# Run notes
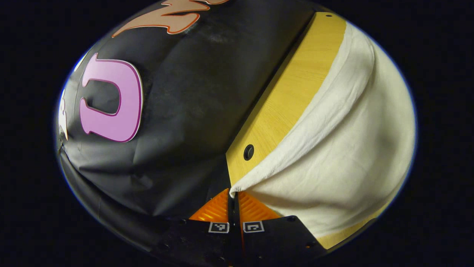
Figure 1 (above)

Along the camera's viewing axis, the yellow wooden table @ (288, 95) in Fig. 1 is 291 millimeters out.
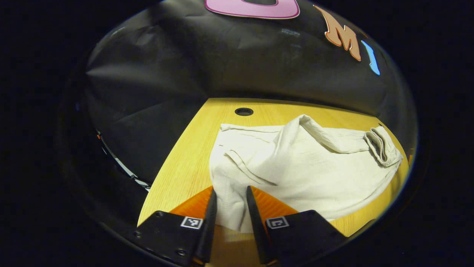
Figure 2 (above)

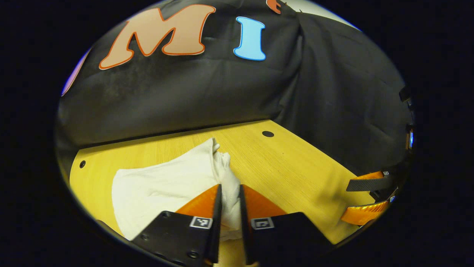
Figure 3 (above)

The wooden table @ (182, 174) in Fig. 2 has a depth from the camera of 159 millimeters.
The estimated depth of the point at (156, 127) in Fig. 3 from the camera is 341 millimeters.
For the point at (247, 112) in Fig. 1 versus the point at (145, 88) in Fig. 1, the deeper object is the point at (247, 112) in Fig. 1.
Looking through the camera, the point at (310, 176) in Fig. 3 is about 292 millimeters away.
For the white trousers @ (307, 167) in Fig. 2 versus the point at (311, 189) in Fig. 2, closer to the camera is the point at (311, 189) in Fig. 2.
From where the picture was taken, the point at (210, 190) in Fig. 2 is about 123 millimeters away.
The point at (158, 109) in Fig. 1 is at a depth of 253 millimeters.
